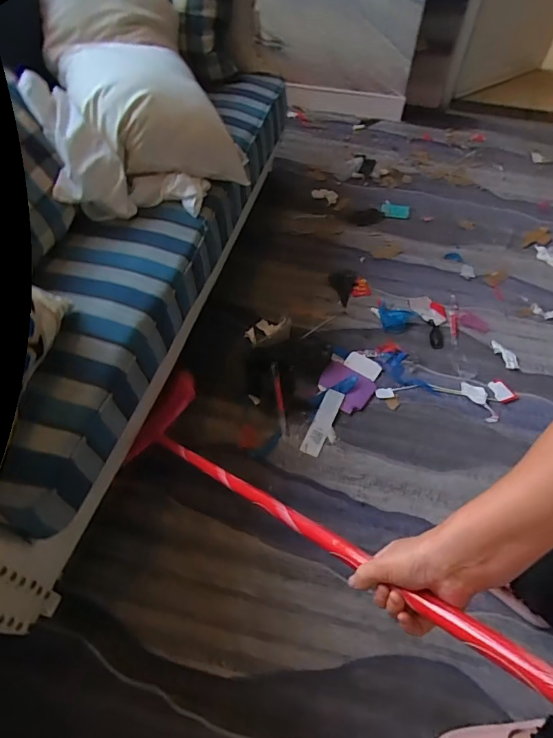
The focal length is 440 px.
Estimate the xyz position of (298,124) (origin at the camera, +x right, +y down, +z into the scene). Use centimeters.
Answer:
(10.6, -118.9, 215.8)

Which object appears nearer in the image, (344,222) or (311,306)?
(311,306)

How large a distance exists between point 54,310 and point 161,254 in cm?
30.7

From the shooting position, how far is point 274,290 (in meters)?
1.441

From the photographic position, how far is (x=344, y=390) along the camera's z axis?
3.893 feet

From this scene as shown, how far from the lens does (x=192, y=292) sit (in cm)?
104.3

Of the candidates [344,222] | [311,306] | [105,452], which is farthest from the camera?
[344,222]

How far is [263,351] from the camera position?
4.208ft

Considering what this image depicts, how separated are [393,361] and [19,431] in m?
0.943

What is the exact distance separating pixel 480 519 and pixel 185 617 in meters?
0.745

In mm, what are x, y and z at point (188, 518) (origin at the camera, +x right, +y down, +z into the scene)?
(-201, 341, 1014)

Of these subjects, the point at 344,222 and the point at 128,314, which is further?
the point at 344,222

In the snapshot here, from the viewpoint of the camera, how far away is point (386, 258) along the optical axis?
1.549 meters

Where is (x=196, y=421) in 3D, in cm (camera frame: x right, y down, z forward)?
(-20.3, 13.4, 112.3)

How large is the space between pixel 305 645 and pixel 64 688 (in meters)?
0.463

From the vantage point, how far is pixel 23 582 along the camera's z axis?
71.9cm

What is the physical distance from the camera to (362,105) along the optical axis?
218.1cm

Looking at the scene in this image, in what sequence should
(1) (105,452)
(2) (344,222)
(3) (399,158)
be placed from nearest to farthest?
(1) (105,452) → (2) (344,222) → (3) (399,158)

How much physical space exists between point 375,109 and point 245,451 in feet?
6.307

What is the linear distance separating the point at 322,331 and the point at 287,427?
359 mm

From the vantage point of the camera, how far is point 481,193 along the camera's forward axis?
5.776ft

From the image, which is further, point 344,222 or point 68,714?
point 344,222

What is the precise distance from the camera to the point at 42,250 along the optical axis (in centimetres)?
93.4
